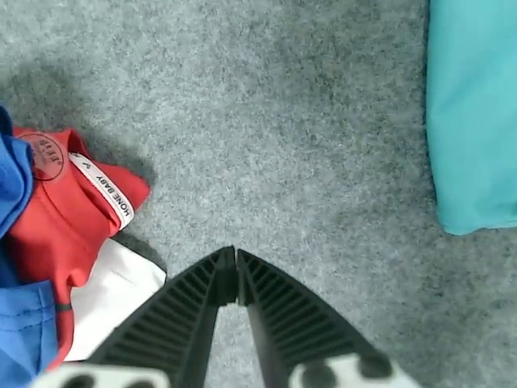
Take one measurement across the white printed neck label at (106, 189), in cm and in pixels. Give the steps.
True span ≈ 4.8 cm
Opposite edges: (81, 154), (130, 222)
Apparent span = √((130 − 81)² + (222 − 154)²) = 84 px
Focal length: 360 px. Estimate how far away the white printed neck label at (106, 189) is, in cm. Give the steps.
Distance from the camera = focal length × true span / apparent span = 360 × 4.8 / 84 = 20.6 cm
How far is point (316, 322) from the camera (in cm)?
9.1
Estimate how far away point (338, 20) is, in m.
0.206
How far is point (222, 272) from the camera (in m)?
0.118
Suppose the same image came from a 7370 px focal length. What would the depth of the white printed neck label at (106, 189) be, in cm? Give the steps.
Distance from the camera = focal length × true span / apparent span = 7370 × 4.8 / 84 = 421.1 cm
